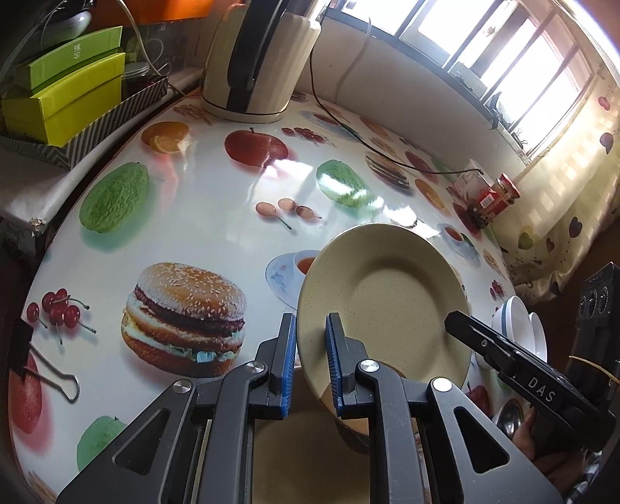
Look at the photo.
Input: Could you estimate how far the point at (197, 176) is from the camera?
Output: That's 0.216 metres.
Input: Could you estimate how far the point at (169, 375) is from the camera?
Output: That's 0.128 metres.
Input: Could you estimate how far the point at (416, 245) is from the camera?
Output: That's 0.167 metres.
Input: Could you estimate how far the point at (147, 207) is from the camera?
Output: That's 0.178 metres.
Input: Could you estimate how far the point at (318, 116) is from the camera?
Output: That's 0.393 metres.
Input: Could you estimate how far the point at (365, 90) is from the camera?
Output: That's 0.435 metres.
